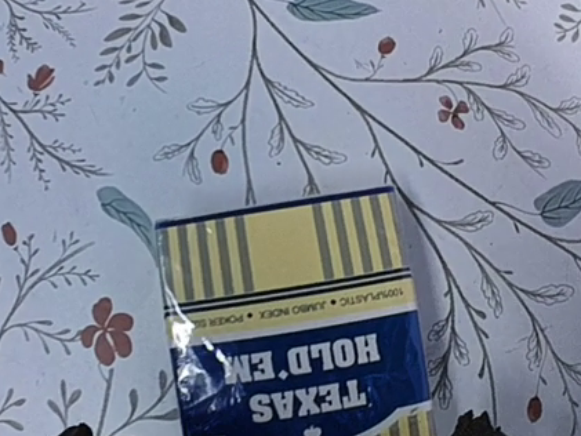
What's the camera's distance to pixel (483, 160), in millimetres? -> 147
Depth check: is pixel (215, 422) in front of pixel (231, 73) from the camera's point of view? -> Yep.
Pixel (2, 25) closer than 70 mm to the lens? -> Nope.
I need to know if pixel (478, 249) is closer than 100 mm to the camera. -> Nope.
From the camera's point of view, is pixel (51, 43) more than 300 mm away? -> Nope.
